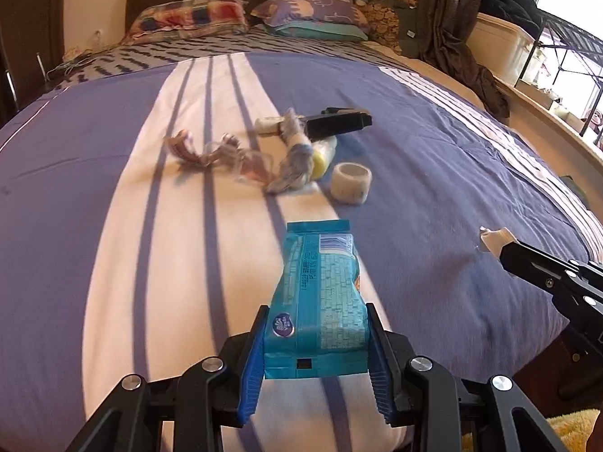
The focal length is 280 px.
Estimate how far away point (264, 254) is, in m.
0.189
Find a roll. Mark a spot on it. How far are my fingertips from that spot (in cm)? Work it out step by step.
Where the fingertips would meet: at (317, 315), depth: about 13.1 cm
Roll: at (351, 183), depth: about 22.7 cm
Ahead = object depth - fingertip depth = 22.7 - 13.1 = 9.6 cm
Right of the fingertips: about 2.8 cm
Down from the fingertips: about -8.4 cm
Straight-line distance = sqrt(ahead^2 + right^2 + down^2) = sqrt(9.6^2 + 2.8^2 + (-8.4)^2) = 13.1 cm
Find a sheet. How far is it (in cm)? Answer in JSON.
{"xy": [103, 260], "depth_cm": 16.4}
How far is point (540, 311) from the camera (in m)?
0.208
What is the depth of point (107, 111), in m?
0.346
